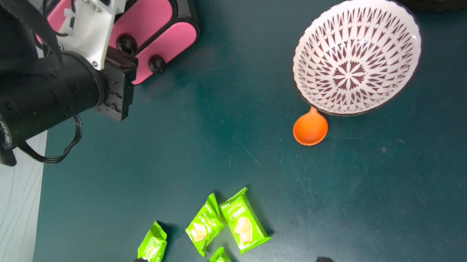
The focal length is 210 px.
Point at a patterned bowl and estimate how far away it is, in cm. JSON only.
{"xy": [357, 53], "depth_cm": 24.1}
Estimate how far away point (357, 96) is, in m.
0.242
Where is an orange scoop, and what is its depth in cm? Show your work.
Position in the image: (311, 123)
Endpoints: (299, 117), (321, 140)
Apparent size = √((321 - 299)² + (140 - 117)²) = 32 px
Actual size ≈ 4.0 cm
Distance from the camera = focal length · actual size / apparent size = 210 · 4.0 / 32 = 26.2 cm
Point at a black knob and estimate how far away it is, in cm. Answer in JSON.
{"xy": [158, 64], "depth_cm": 37.0}
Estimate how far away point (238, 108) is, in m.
0.334
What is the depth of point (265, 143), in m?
0.307
